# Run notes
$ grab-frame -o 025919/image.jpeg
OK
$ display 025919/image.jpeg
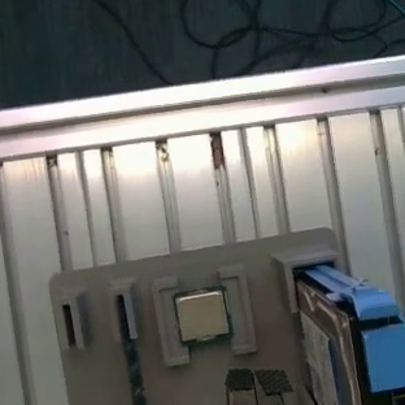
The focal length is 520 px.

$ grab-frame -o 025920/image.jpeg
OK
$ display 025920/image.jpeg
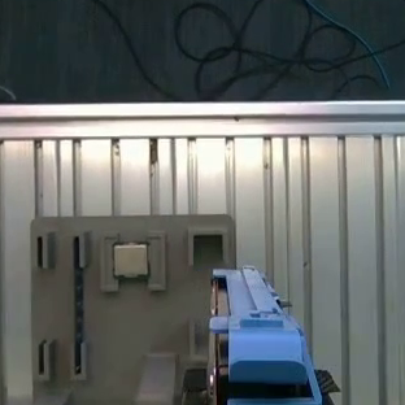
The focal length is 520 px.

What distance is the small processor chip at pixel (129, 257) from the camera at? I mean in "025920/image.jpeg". The z-distance from the camera to the small processor chip at pixel (129, 257) is 0.516 m.
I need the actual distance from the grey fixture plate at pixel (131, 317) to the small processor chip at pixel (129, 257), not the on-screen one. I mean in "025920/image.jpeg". The segment joining the grey fixture plate at pixel (131, 317) and the small processor chip at pixel (129, 257) has a length of 0.064 m.
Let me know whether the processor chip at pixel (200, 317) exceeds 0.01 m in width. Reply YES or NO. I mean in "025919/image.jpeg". YES.
